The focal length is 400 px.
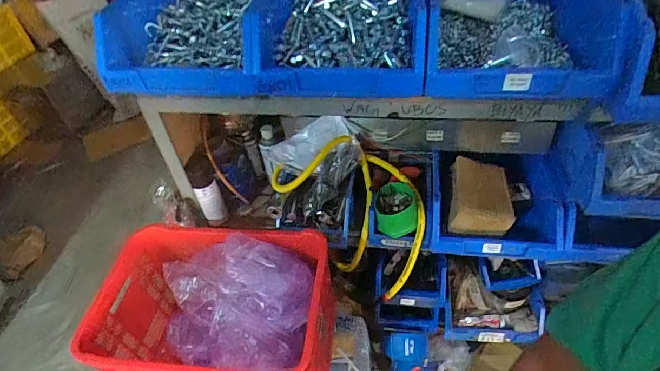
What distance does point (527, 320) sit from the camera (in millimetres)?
1219

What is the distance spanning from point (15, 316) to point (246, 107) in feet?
4.457

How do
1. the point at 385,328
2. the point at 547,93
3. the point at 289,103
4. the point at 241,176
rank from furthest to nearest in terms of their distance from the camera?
the point at 385,328, the point at 241,176, the point at 289,103, the point at 547,93

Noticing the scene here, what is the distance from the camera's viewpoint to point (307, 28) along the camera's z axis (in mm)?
802

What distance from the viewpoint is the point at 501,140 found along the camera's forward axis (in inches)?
38.81

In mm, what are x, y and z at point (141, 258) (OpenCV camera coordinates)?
(-485, 189, 1020)

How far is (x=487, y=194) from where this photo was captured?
1051 millimetres

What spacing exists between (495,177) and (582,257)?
0.269 metres

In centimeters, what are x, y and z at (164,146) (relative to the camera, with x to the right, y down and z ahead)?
(-40.0, -9.3, 95.5)

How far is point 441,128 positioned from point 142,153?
1625 mm

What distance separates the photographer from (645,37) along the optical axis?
63.7 centimetres

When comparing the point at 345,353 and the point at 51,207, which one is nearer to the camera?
the point at 345,353

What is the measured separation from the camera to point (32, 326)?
1.472 metres

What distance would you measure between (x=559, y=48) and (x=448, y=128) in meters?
0.292

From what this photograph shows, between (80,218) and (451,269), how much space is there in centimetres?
170.0

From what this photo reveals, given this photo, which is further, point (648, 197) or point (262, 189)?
point (262, 189)

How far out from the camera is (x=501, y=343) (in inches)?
51.02

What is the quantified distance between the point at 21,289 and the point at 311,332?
55.79 inches

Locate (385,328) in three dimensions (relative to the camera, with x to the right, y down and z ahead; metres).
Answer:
(0.182, 0.463, 1.287)

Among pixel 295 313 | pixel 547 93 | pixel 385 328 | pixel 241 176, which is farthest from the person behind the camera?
pixel 385 328

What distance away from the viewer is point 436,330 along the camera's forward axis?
4.226 ft

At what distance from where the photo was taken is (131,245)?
1.008 metres
